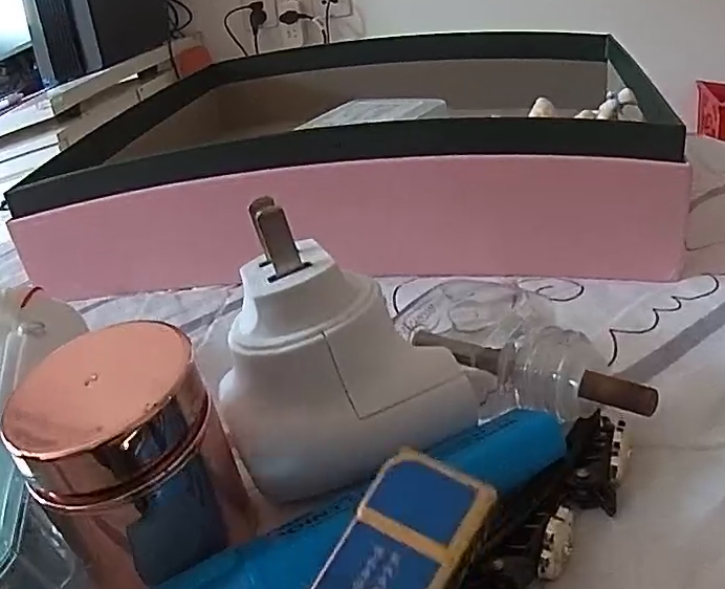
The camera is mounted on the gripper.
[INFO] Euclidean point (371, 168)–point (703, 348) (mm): 125
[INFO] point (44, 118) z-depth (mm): 1031
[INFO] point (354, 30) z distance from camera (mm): 1381
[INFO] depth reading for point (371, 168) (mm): 225
